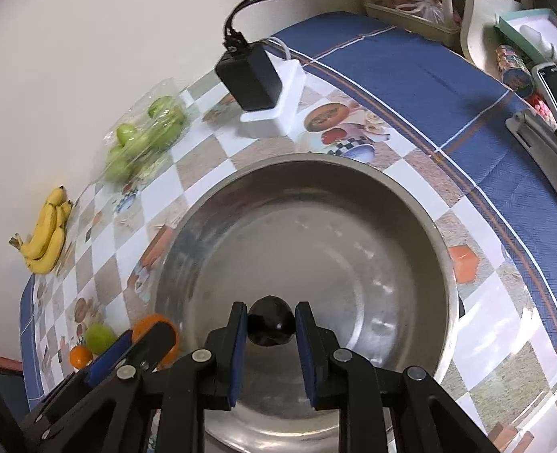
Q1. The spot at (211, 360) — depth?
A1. 70 mm

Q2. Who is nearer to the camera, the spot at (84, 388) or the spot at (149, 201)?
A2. The spot at (84, 388)

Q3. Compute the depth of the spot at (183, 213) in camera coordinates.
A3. 263 mm

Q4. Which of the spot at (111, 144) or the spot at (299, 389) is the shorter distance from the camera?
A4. The spot at (299, 389)

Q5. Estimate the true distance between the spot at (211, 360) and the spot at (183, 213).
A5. 220 mm

